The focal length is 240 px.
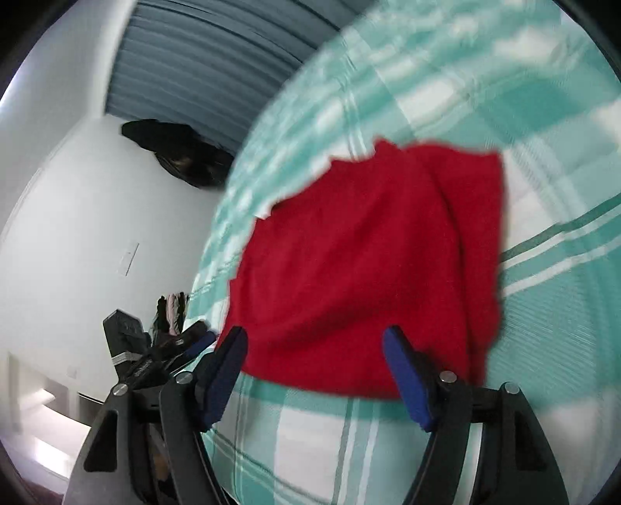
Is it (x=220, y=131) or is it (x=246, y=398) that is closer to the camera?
(x=246, y=398)

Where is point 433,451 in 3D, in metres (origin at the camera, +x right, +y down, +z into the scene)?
(0.030, 0.047, 0.041)

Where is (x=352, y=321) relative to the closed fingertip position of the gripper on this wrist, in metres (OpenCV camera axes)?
(0.025, 0.001, 0.028)

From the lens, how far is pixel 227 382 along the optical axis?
0.09 m

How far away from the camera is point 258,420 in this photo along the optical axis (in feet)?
0.66

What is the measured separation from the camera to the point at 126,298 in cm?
154.3

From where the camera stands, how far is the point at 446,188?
14.0 centimetres

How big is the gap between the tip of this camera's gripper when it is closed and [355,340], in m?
0.04

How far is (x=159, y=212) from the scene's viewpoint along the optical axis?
1934mm

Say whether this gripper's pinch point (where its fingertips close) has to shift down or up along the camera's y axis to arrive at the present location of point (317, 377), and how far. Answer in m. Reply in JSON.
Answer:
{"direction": "down", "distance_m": 0.046}

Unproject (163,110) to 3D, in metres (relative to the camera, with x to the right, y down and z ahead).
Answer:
(-1.620, -1.687, 1.781)

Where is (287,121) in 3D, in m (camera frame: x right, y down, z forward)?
(-0.076, -0.428, 0.611)

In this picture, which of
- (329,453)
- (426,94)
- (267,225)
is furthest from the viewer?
(267,225)

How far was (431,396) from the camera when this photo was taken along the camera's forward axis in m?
0.06

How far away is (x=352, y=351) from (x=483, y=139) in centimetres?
18.3

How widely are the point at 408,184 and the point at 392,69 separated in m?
0.28

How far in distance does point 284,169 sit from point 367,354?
387 millimetres

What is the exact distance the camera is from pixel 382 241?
0.16m

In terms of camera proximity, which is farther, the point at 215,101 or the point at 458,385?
the point at 215,101

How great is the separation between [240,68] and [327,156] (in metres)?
2.17

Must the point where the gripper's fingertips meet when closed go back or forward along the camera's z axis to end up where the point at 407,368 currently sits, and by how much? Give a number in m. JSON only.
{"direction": "back", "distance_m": 0.049}

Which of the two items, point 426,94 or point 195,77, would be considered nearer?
point 426,94

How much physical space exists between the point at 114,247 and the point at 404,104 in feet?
7.52

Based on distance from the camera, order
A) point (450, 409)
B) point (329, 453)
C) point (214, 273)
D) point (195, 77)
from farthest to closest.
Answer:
point (195, 77)
point (214, 273)
point (329, 453)
point (450, 409)

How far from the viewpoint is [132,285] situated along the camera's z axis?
63.40 inches

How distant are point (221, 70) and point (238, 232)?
6.955ft

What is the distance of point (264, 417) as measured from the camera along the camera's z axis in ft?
0.65
